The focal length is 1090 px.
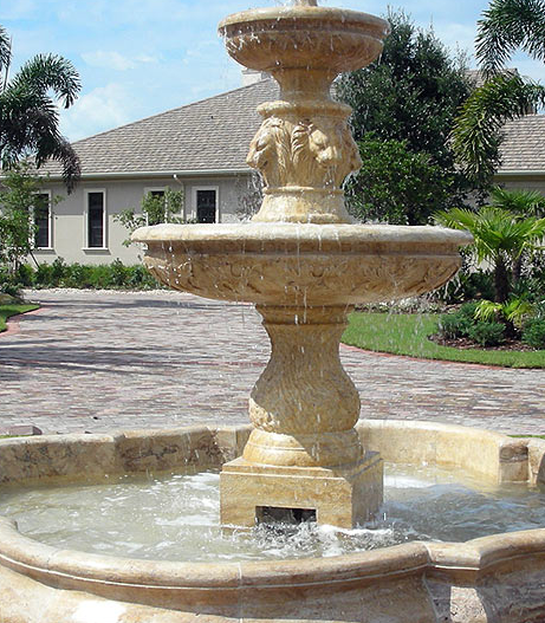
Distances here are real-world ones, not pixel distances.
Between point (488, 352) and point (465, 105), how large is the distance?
712cm

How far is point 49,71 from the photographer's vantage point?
108 feet

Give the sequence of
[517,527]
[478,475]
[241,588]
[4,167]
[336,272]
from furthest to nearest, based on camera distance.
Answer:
[4,167], [478,475], [517,527], [336,272], [241,588]

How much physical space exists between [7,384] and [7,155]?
22.0m

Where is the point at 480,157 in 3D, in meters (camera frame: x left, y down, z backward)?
(-4.20, -3.10, -21.91)

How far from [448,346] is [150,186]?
67.7 feet

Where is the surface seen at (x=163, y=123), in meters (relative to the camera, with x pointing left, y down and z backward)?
(3.95, -6.83, -39.87)

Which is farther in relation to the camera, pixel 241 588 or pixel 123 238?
pixel 123 238

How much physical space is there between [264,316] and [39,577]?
209 cm

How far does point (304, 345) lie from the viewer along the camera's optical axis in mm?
5685

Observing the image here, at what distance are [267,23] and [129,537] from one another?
106 inches

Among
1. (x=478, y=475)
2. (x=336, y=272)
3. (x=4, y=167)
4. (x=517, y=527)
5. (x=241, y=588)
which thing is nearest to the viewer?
(x=241, y=588)

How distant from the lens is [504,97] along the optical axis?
2188cm

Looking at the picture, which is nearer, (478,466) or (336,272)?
(336,272)

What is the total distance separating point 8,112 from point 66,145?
222cm

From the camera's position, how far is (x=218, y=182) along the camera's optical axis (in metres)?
35.4

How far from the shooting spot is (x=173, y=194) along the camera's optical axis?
116ft

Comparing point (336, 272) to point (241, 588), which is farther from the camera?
point (336, 272)

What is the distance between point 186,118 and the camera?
130ft

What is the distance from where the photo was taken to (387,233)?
4.85 m

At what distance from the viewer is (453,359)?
1675 centimetres

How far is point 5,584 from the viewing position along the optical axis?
4.32 meters

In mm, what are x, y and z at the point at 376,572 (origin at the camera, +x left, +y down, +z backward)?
(-386, 968, -4033)
